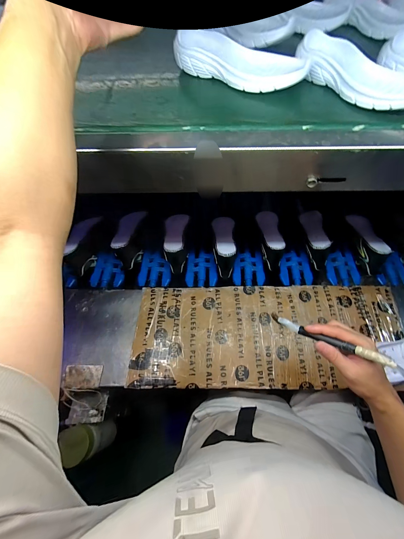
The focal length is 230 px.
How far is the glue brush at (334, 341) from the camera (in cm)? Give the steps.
Opposite edges: (273, 318), (398, 365)
Actual size across the line of sight ≈ 20.6 cm
Apparent size = √((398 − 273)² + (365 − 318)²) = 134 px
Distance = focal length × actual size / apparent size = 230 × 20.6 / 134 = 35.4 cm
